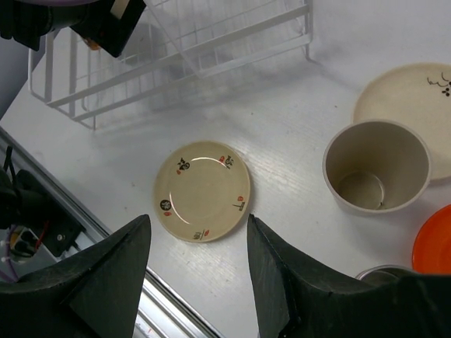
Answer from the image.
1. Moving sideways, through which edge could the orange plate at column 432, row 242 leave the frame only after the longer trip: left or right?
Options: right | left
left
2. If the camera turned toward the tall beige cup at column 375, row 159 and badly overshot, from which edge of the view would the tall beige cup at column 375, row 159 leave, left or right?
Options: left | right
left
